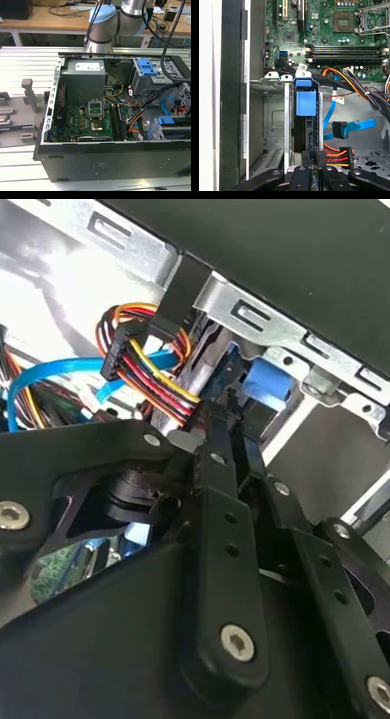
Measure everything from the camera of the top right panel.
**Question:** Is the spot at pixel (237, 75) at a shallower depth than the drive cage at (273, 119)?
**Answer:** yes

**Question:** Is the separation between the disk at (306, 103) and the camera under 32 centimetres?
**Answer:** yes

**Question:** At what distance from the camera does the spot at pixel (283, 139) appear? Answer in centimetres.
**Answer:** 32.0 centimetres

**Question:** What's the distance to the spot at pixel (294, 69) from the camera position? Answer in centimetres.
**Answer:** 24.7 centimetres

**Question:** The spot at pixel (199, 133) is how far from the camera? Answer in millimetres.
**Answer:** 337 millimetres

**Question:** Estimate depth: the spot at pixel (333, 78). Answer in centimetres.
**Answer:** 28.8 centimetres

